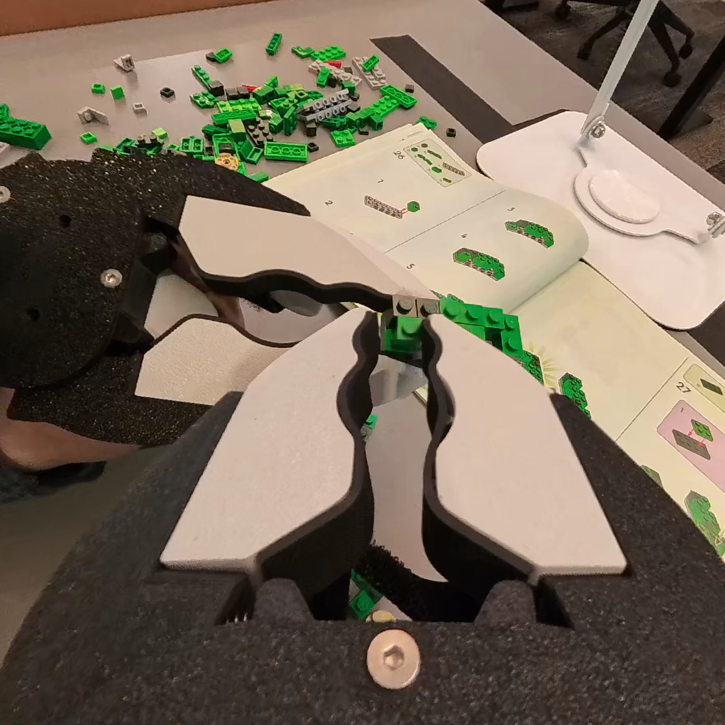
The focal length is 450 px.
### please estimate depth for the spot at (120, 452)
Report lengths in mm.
Approximately 181 mm.

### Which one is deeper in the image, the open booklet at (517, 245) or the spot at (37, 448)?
It's the open booklet at (517, 245).

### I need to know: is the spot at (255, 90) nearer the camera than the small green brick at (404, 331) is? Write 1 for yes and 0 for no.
0

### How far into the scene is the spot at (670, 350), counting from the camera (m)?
The spot at (670, 350) sits about 0.291 m away.

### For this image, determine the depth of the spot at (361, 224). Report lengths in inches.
I'd estimate 12.6 in.

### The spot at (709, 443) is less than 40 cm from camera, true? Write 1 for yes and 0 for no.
1

